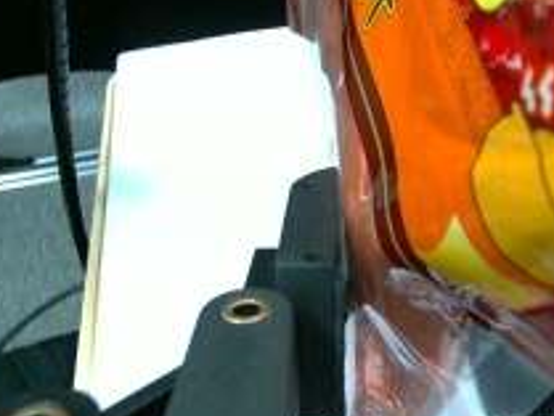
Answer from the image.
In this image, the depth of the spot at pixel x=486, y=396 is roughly 0.075 metres.
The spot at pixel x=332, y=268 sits 0.079 metres from the camera.
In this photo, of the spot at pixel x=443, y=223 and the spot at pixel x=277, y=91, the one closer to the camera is the spot at pixel x=443, y=223.
